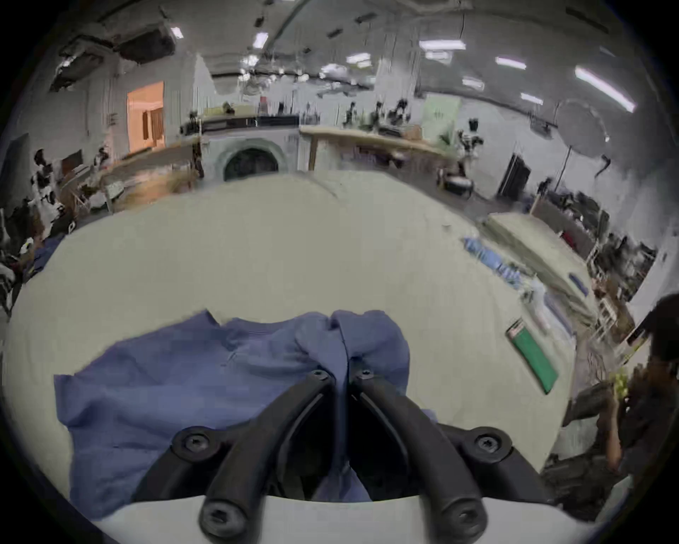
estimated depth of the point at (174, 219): 432 millimeters
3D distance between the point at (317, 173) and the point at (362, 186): 219 millimeters
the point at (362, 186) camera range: 744 millimeters
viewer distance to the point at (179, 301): 252 millimeters
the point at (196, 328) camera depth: 182 millimeters
